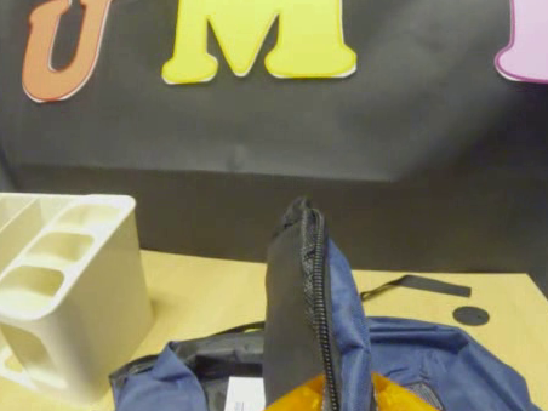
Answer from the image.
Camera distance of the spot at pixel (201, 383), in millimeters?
360
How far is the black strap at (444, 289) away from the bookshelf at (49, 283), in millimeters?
556
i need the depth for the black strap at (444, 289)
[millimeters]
571
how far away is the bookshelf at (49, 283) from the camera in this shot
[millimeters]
379
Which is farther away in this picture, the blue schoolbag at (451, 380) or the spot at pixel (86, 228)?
spot at pixel (86, 228)
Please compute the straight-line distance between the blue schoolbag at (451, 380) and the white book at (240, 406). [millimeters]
214
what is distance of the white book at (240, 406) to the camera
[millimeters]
329
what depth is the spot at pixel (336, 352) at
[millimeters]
134
